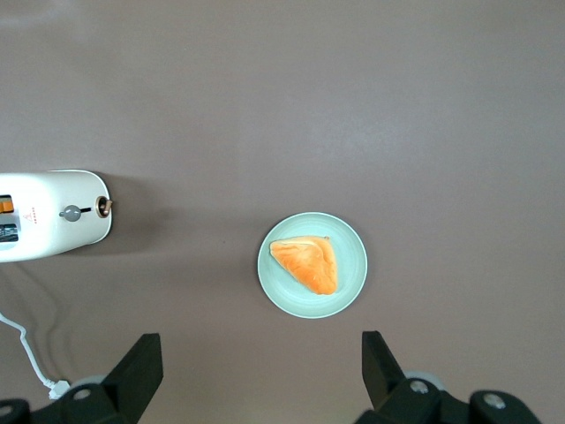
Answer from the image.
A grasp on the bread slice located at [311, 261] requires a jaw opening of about 10 cm.
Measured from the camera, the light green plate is 64 cm away.
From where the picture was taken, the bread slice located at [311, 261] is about 60 cm away.
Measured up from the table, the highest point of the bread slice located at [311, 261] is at 5 cm.
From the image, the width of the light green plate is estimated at 20 cm.
